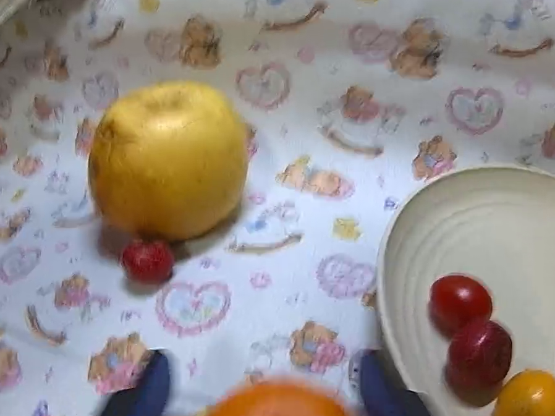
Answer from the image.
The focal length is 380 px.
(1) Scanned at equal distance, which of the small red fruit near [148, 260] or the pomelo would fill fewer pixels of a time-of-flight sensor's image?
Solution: the small red fruit
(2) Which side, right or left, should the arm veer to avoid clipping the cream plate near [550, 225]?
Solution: left
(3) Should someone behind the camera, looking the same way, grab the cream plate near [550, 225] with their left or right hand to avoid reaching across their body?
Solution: right
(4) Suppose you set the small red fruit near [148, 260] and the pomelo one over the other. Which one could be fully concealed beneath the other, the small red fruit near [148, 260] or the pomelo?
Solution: the small red fruit
